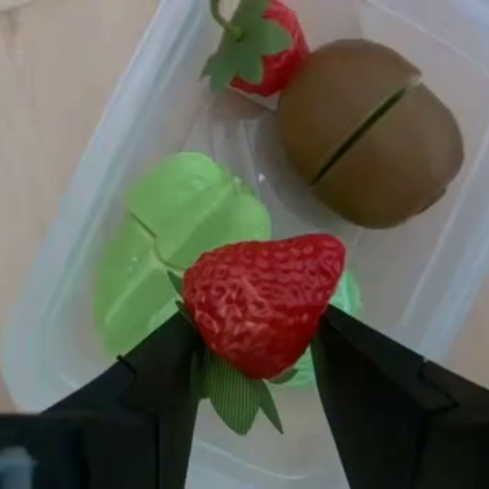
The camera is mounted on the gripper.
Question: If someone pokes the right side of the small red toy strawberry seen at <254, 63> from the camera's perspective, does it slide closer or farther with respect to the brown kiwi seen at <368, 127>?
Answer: Farther.

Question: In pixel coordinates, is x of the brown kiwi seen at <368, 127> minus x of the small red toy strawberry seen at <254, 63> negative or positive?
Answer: Positive.

